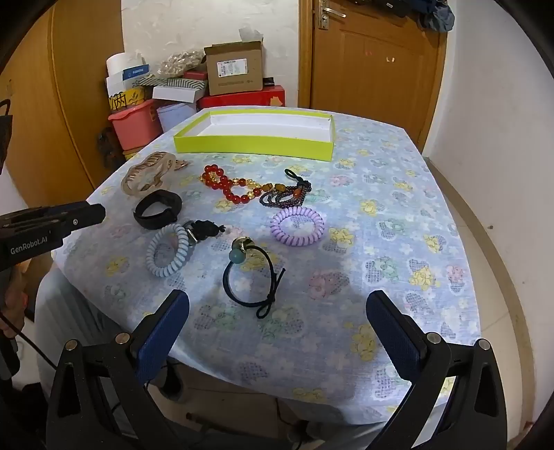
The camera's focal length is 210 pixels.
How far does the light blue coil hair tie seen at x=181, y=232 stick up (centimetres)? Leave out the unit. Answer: 2.0
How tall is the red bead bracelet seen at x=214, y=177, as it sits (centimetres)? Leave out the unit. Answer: 2.5
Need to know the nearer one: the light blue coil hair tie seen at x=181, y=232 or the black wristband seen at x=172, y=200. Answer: light blue coil hair tie
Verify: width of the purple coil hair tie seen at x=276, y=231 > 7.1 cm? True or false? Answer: False
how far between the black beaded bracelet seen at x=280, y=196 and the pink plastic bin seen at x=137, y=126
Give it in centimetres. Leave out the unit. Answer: 90.4
